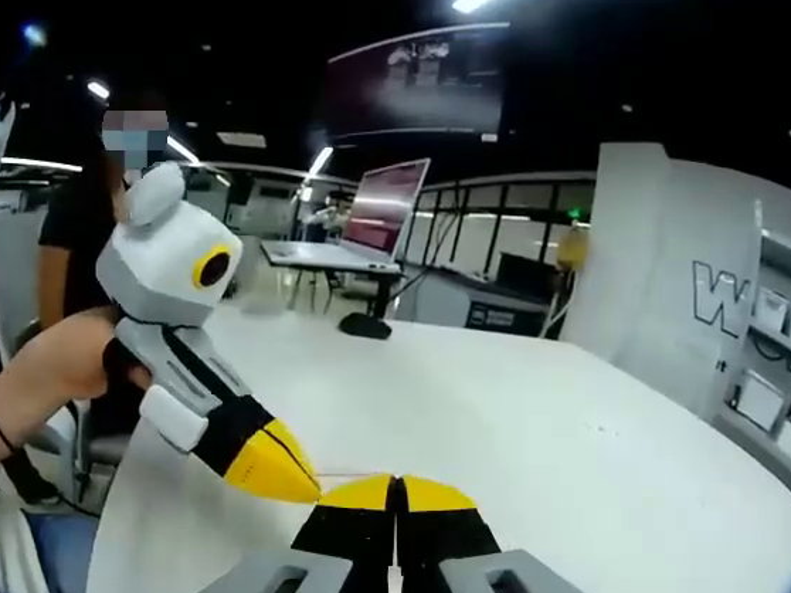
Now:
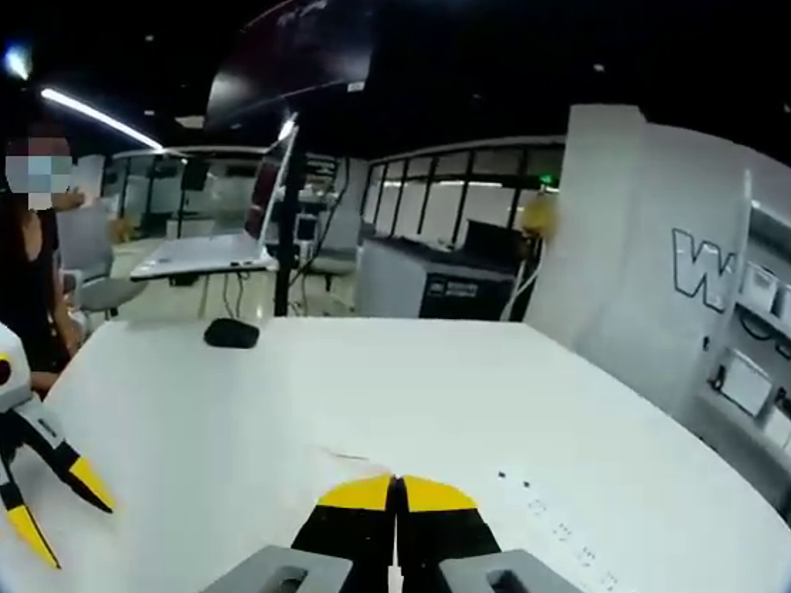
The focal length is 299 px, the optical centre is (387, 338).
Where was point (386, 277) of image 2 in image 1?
[428, 303]
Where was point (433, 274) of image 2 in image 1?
[475, 302]
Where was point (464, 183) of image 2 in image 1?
[496, 216]
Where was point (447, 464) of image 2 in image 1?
[566, 421]
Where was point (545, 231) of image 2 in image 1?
[577, 265]
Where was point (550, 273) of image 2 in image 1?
[581, 304]
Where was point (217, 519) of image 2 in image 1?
[444, 455]
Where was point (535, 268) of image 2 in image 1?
[567, 300]
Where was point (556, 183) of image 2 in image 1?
[586, 218]
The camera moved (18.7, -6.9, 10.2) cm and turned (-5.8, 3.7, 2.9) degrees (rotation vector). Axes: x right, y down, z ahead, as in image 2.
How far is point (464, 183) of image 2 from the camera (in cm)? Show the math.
In image 1: (496, 216)
Lens distortion: too large to triangulate
Depth ≈ 392.9 cm
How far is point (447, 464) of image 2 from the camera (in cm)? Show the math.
In image 1: (566, 421)
Lens distortion: too large to triangulate
Depth ≈ 31.4 cm
